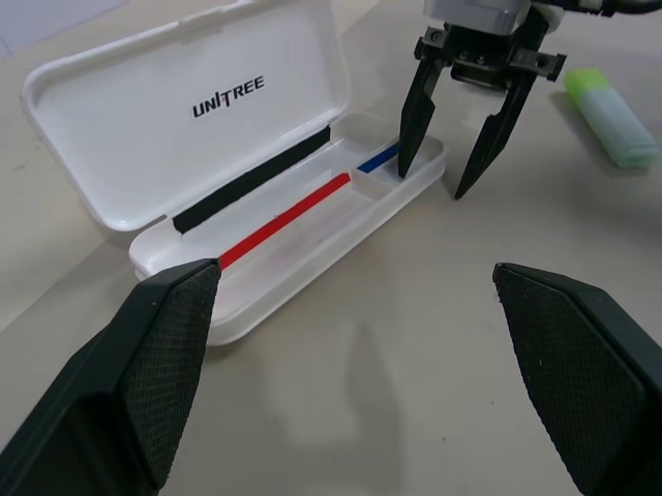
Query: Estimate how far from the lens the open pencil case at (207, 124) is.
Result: 244 millimetres
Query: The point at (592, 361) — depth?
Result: 67 millimetres
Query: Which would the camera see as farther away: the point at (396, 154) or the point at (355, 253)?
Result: The point at (396, 154)
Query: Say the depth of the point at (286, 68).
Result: 266 millimetres
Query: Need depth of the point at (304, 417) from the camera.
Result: 172 millimetres
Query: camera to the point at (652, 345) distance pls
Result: 63 millimetres
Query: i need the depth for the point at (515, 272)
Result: 96 millimetres
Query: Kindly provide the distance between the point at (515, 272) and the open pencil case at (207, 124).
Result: 204 millimetres
